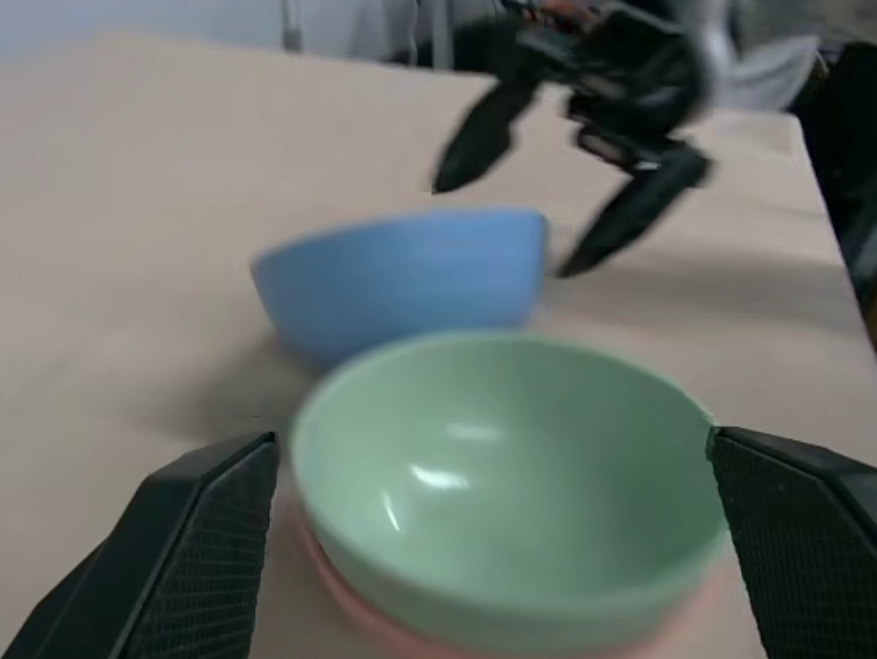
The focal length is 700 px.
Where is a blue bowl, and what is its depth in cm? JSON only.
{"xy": [347, 291], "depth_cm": 27.1}
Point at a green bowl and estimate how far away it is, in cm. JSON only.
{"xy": [508, 487], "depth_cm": 26.7}
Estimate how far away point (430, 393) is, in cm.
26.5
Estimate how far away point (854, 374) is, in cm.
35.7
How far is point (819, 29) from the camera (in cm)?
32.4
